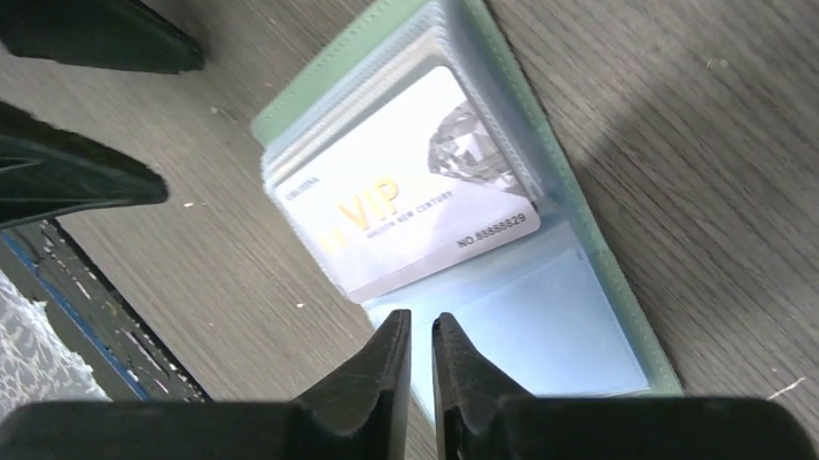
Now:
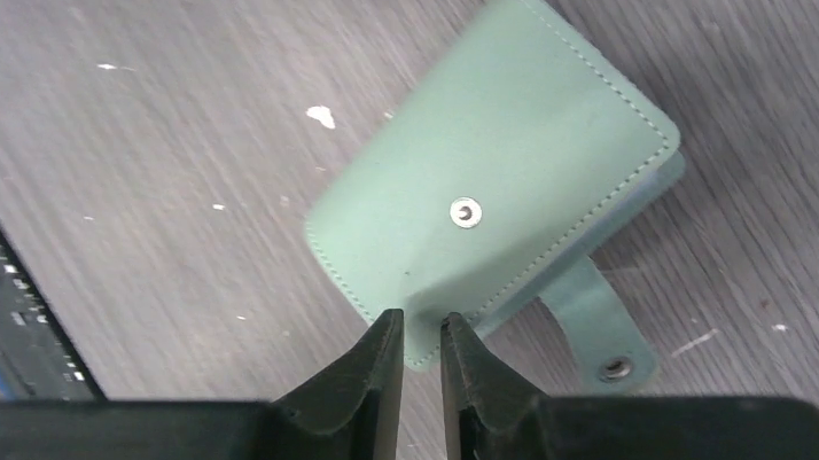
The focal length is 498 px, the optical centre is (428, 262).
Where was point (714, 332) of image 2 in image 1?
[801, 380]
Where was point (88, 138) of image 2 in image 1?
[193, 262]
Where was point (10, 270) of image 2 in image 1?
[173, 367]
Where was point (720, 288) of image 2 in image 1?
[797, 334]
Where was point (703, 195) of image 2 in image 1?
[752, 241]
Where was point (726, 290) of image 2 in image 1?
[805, 336]
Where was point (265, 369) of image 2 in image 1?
hidden
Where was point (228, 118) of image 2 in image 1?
[286, 232]
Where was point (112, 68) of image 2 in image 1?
[192, 205]
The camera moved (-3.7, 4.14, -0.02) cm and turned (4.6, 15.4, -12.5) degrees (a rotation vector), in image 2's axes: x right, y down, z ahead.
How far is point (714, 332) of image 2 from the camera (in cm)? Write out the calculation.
Same point in image 1: (801, 380)
Lens distortion: small
With the camera's turn undone = (801, 380) rotated by (-4.6, -15.4, 12.5) degrees = (598, 460)
Parallax in y = 460 − 332 = 128 px
Pixels from centre = 460 − 262 = 198 px
Depth = (focal length × move down − pixels from centre × move ahead) ÷ parallax = (498 × 4.14 − 198 × (-0.02)) ÷ 128 = (2061.72 − (-3.96)) ÷ 128 = 2065.68 ÷ 128 = 16.1 cm
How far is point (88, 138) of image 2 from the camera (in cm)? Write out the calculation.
Same point in image 1: (193, 262)
Lens distortion: small
With the camera's turn undone = (193, 262) rotated by (-4.6, -15.4, 12.5) degrees = (4, 229)
Parallax in y = 229 − 138 = 91 px
Pixels from centre = 229 − 262 = -33 px
Depth = (focal length × move down − pixels from centre × move ahead) ÷ parallax = (498 × 4.14 − (-33) × (-0.02)) ÷ 91 = (2061.72 − 0.66) ÷ 91 = 2061.06 ÷ 91 = 22.6 cm
